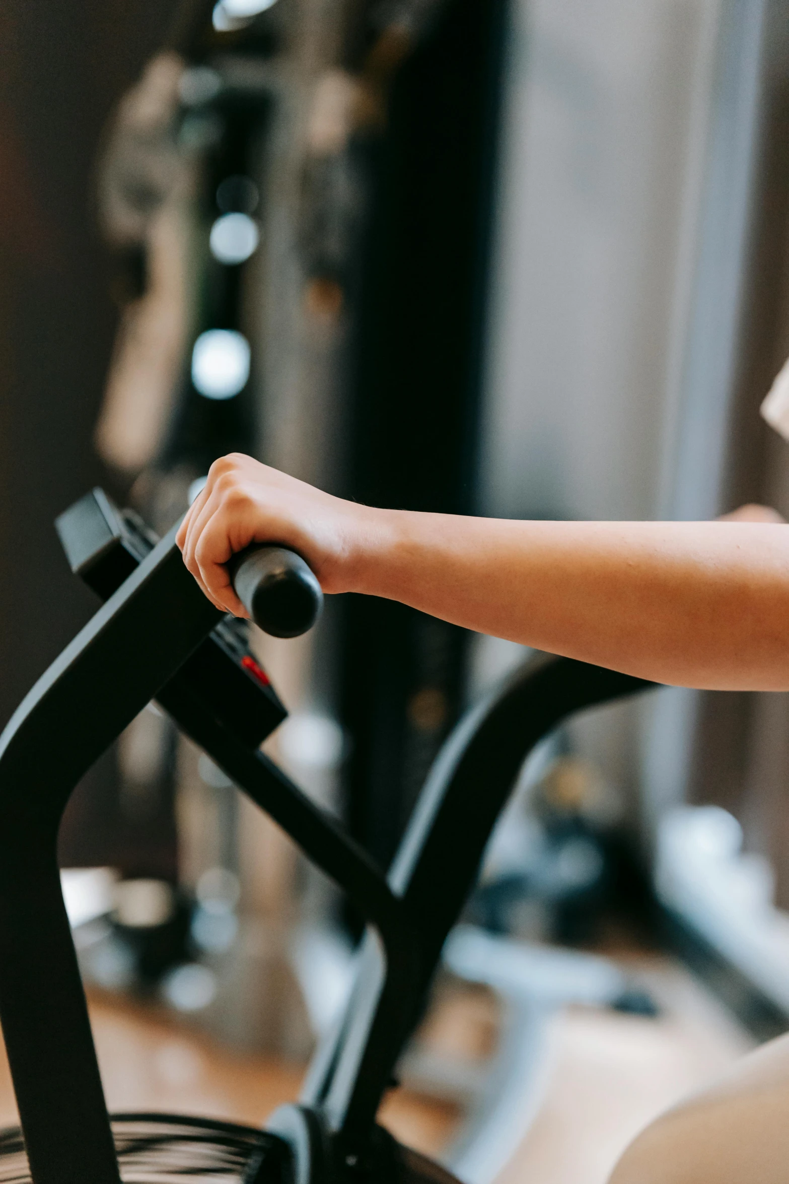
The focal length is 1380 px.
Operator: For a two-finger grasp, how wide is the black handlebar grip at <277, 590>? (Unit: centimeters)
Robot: 3.2cm
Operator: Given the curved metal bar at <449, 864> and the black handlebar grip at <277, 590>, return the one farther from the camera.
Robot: the curved metal bar
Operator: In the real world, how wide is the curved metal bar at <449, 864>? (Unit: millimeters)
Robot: 54mm
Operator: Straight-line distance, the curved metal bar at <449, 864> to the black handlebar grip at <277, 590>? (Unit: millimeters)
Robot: 391mm
